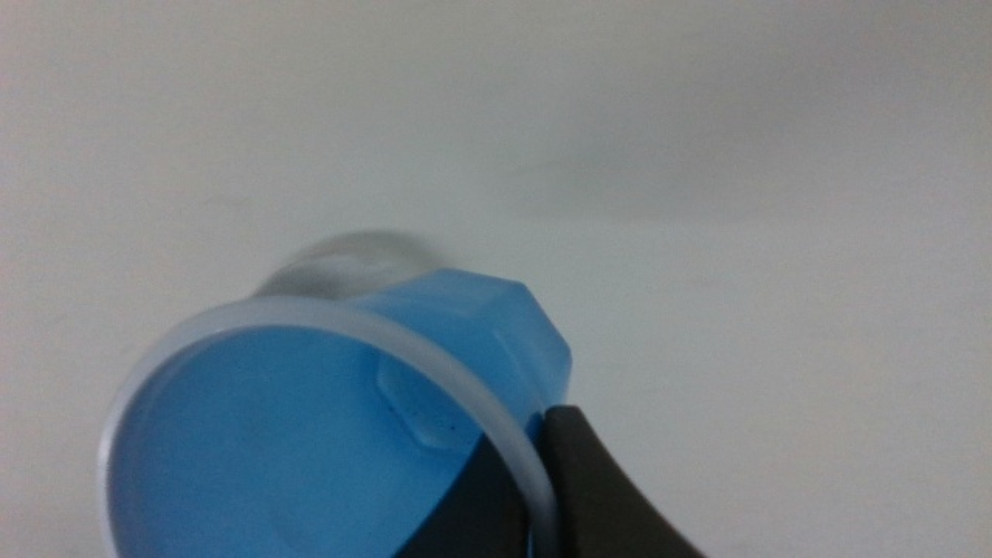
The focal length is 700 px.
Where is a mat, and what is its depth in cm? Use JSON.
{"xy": [349, 265], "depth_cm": 23.8}
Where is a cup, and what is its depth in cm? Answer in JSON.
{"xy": [335, 427], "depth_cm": 17.9}
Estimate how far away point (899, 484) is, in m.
0.208
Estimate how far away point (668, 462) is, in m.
0.221
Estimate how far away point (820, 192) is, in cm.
21.2
